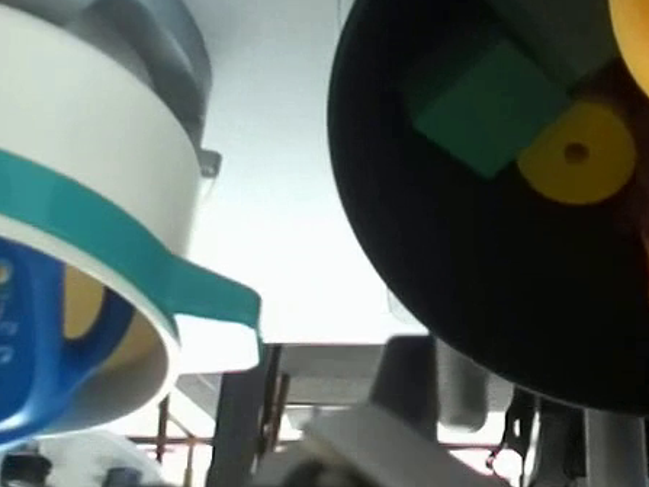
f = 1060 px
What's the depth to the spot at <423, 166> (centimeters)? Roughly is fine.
The camera is 30 centimeters from the spot at <423, 166>.
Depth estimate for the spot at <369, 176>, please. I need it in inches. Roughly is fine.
I'd estimate 11 inches.
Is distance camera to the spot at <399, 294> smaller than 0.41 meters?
yes
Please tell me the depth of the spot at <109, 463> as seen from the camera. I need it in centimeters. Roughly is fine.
I'd say 183 centimeters.
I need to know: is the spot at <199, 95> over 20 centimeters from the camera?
yes
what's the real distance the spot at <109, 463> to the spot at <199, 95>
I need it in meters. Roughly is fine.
I'd say 1.61 meters.
